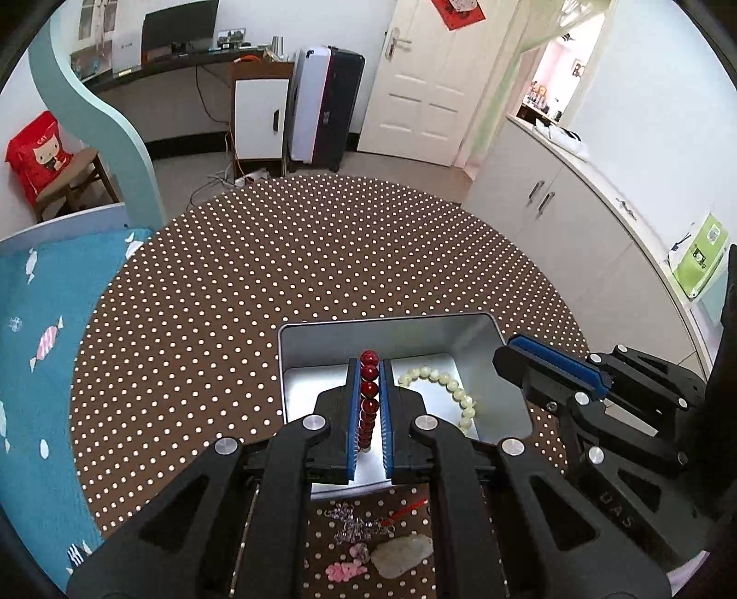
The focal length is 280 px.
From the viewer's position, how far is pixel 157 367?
0.172m

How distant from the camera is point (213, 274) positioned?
0.236 metres

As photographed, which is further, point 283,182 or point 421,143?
point 421,143

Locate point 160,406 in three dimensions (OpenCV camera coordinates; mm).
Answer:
(-154, 81, 156)

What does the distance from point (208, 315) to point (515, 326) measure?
304 mm

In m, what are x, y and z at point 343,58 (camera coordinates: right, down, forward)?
(-0.128, -1.230, 1.066)

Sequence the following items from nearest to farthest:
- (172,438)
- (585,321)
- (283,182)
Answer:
1. (172,438)
2. (283,182)
3. (585,321)

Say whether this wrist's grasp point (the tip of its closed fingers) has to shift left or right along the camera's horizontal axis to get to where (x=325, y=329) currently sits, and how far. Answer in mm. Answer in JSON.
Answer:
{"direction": "left", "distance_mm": 25}

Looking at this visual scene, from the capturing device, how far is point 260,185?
12.91 inches

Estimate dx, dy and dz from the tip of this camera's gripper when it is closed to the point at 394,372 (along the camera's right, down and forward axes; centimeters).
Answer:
(2.1, 2.4, 8.5)

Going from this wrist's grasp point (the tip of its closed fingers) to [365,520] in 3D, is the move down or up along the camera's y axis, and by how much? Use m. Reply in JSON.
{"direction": "down", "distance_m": 0.115}

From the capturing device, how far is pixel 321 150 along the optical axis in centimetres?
153.1

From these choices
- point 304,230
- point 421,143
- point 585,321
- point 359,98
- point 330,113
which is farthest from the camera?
point 421,143

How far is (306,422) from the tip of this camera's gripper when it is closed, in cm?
5.5

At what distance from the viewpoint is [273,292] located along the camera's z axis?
239 mm

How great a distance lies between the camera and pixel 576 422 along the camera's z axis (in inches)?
3.04

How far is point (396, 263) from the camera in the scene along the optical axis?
0.967ft

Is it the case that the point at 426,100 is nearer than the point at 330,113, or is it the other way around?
the point at 330,113

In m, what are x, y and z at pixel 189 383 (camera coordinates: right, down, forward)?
(-0.135, 0.065, 0.175)

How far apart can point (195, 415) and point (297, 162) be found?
1.733m

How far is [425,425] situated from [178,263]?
0.267m

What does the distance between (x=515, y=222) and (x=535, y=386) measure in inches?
44.23

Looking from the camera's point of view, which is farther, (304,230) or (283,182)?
(283,182)

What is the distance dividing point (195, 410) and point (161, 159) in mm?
2269

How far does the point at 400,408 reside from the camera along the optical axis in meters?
0.087

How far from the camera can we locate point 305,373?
201 millimetres

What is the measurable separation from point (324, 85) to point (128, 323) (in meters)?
1.523
